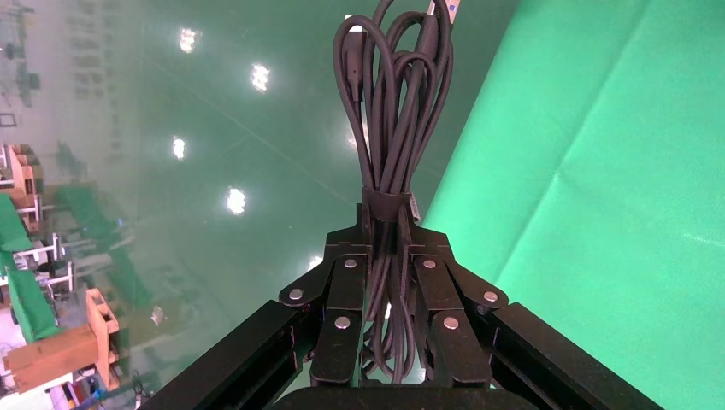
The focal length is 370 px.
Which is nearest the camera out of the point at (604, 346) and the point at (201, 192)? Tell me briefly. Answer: The point at (604, 346) sits closer.
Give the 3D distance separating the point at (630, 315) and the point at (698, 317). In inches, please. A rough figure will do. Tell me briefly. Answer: ~2 inches
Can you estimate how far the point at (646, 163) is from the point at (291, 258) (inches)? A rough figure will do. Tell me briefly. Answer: Straight line: 21 inches.
